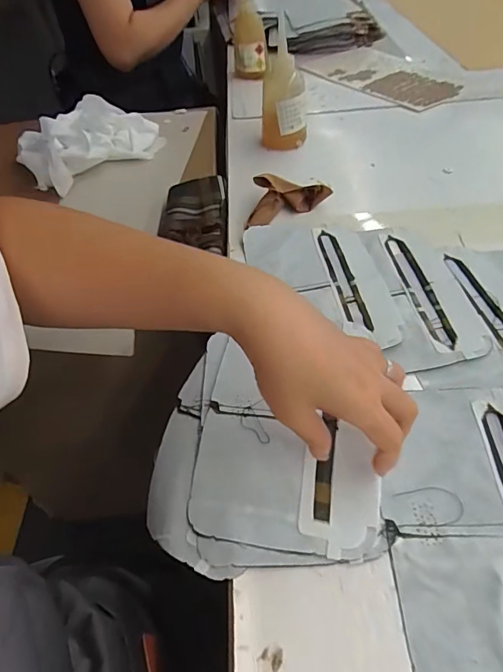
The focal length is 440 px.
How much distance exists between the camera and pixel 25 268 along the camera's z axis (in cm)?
26.5

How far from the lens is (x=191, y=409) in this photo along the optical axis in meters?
0.367

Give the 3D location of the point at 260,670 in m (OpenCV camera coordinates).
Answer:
(0.005, 0.182, 0.246)

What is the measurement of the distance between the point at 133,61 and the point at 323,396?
0.994m

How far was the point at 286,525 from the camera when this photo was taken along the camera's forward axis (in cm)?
29.0

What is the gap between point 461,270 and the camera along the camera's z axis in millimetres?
441

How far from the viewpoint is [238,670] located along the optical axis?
24.5cm

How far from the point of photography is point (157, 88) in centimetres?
113.1

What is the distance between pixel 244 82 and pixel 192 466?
74.4 centimetres

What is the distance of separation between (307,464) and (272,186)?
0.329 metres

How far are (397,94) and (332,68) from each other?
6.66 inches

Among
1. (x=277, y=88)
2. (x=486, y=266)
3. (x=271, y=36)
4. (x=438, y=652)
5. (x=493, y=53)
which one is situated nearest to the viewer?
(x=438, y=652)

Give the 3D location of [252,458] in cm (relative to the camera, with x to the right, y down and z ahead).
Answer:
(0.1, 8.8, 31.9)

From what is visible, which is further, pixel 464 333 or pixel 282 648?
pixel 464 333

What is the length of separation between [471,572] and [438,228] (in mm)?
348

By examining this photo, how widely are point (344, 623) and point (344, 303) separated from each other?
261 mm

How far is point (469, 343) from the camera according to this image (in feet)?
1.239

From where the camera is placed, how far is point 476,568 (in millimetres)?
270

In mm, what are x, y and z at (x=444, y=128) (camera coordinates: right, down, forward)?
(279, -301, 629)

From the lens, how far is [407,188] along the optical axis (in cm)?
55.7

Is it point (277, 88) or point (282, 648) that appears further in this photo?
point (277, 88)

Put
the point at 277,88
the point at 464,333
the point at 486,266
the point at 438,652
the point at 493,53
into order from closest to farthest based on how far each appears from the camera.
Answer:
the point at 438,652 → the point at 464,333 → the point at 486,266 → the point at 277,88 → the point at 493,53
